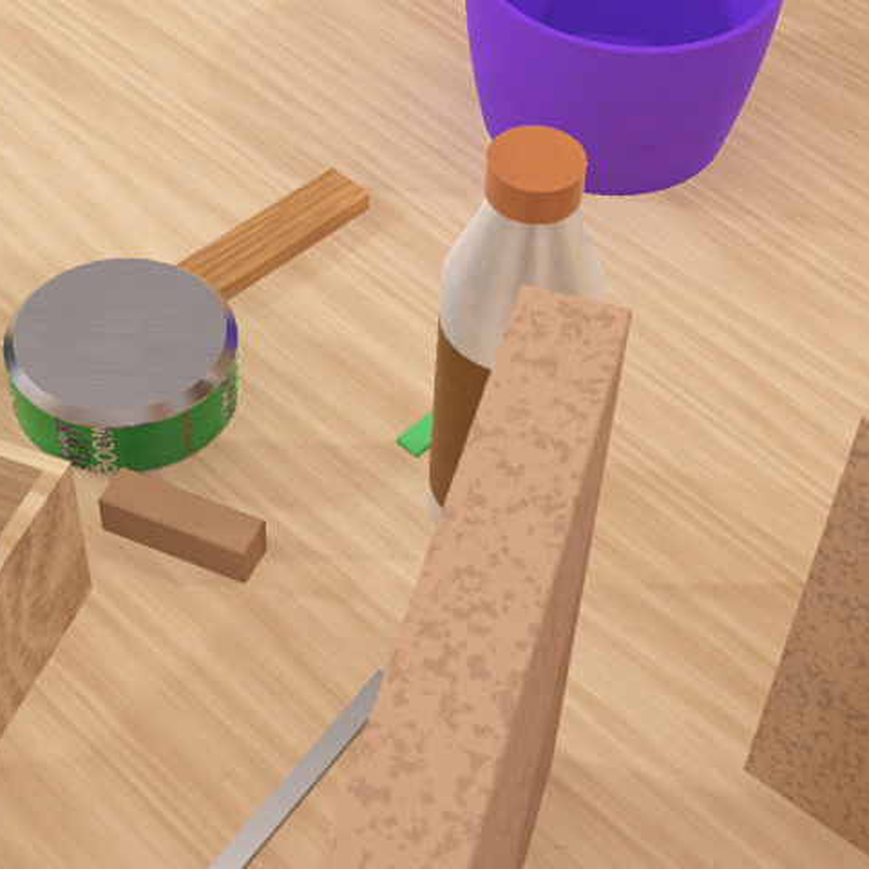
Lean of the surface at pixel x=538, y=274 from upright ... 22°
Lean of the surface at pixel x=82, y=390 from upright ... 90°
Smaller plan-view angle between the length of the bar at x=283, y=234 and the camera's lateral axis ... 46°
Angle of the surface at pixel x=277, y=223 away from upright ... 90°
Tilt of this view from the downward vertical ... 41°
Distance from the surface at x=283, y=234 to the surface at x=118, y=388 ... 124 millimetres
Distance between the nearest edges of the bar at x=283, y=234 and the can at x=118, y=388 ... 11 millimetres
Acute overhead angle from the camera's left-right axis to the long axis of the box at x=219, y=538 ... 23°
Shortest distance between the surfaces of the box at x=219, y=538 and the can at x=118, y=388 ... 7 millimetres
